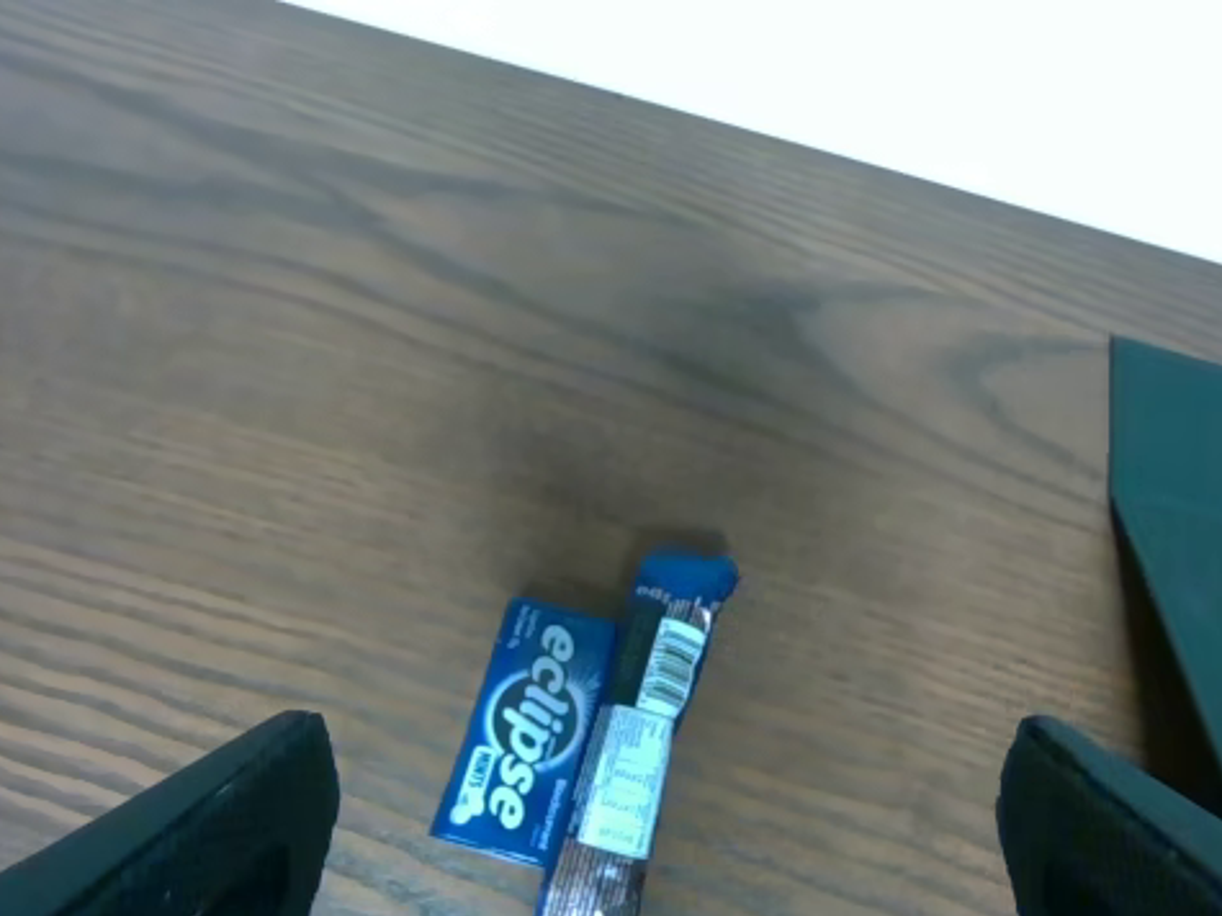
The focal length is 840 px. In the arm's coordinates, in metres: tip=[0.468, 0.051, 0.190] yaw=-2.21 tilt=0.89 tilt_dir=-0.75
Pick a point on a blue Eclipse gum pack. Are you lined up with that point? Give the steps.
Blue Eclipse gum pack: pixel (505, 806)
Spot straight below the gripper: (580, 813)
Gap right in the image: about -0.023 m
Gap up in the image: about 0.002 m
Image right, in the arm's axes = (cos(yaw), sin(yaw)) = (cos(-2.21), sin(-2.21)) = (-0.597, -0.803)
Image up, in the arm's axes = (-sin(yaw), cos(yaw)) = (0.803, -0.597)
Move = gap right * image right + gap up * image up = -0.023 * (-0.597, -0.803) + 0.002 * (0.803, -0.597) = (0.015, 0.017) m
Target = tip + move = (0.468, 0.051) + (0.015, 0.017) = (0.483, 0.068) m
Length of the move = sqrt(0.015^2 + 0.017^2) = 0.023 m
Lined up (within 0.02 m)? 0.023 >= 0.02, so no
